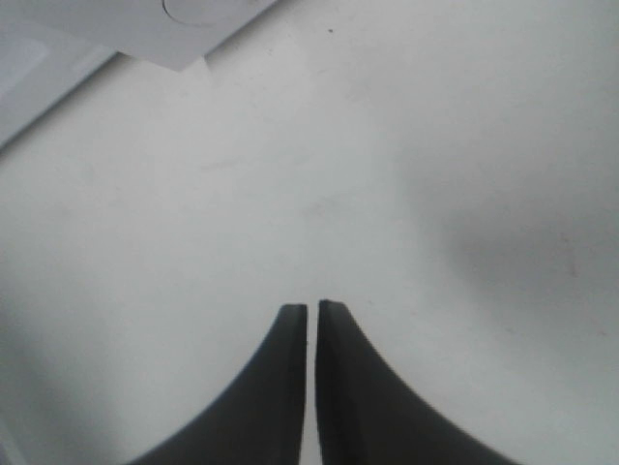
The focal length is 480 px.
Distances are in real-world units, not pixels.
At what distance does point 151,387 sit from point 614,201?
23.5cm

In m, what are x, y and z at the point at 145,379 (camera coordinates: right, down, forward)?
(-0.090, 0.090, 0.267)

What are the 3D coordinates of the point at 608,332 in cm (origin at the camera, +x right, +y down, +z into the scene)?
(10.0, 4.0, 16.4)

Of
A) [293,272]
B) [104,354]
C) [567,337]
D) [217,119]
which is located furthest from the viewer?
[104,354]

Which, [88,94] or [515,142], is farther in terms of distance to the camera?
[88,94]

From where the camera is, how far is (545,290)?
0.173 m

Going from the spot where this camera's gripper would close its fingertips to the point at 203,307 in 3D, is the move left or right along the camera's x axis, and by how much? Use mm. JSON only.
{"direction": "left", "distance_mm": 54}

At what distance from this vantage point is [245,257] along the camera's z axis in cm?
23.6

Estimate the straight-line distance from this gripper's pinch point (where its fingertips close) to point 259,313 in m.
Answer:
0.115

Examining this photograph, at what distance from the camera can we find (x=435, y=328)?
191 millimetres

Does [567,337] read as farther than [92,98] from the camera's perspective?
No

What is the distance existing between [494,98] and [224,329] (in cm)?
16.2

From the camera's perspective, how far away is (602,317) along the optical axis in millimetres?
165

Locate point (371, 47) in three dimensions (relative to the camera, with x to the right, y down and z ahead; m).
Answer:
(0.026, -0.070, 0.206)

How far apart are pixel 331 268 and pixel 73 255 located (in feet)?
0.571

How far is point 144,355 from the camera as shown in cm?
26.7

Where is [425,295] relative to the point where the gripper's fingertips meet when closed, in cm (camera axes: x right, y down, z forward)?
(4.6, 0.1, 7.3)

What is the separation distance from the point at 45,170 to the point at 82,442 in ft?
0.550

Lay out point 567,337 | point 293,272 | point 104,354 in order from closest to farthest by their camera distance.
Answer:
point 567,337 → point 293,272 → point 104,354

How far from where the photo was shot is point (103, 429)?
0.924 feet

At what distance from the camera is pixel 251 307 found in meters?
0.234

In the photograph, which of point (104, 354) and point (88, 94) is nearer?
point (88, 94)

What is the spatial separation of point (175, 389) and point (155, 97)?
0.157 metres

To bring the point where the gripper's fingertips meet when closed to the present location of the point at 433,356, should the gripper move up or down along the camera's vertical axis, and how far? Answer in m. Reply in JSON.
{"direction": "down", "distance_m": 0.025}

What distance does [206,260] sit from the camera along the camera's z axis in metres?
0.248

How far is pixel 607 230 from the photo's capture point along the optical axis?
16.4 cm
